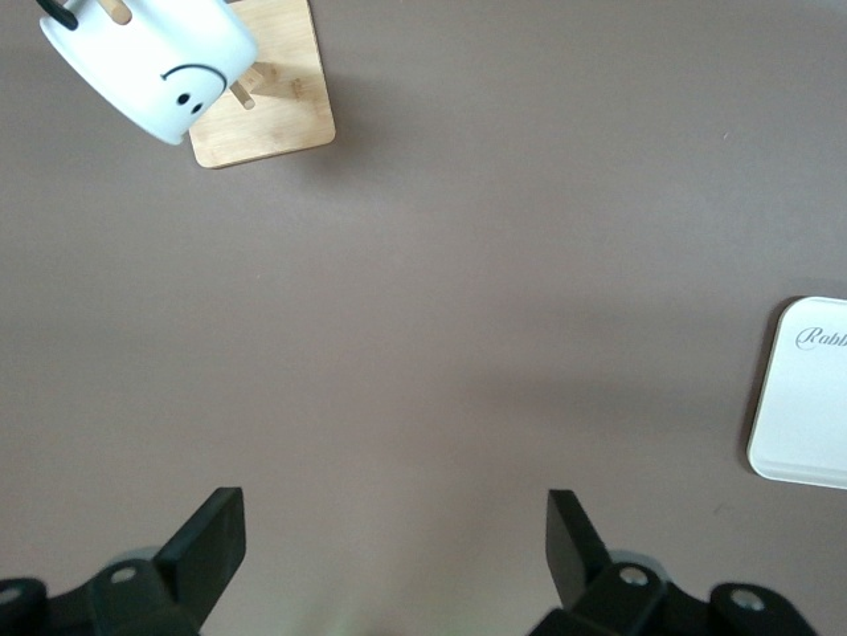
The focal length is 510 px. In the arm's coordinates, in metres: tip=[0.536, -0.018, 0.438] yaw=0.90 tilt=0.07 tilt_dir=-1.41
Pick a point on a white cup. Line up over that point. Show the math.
White cup: at (166, 65)
Where the gripper would land: (436, 324)
Gap right in the picture ≈ -0.146 m
Gap up in the picture ≈ 0.195 m
Picture right, in the arm's axes = (cos(yaw), sin(yaw)) = (cos(0.90), sin(0.90)) = (0.622, 0.783)
Picture up, in the arm's axes = (-sin(yaw), cos(yaw)) = (-0.783, 0.622)
Move = gap right × picture right + gap up × picture up = -0.146 × (0.622, 0.783) + 0.195 × (-0.783, 0.622) = (-0.243, 0.007) m
Goal = tip + move = (0.536, -0.018) + (-0.243, 0.007) = (0.293, -0.011) m
Distance to move = √((-0.243)² + 0.007²) = 0.243 m
Lined up already (within 0.02 m)? 0.243 ≥ 0.02, so no
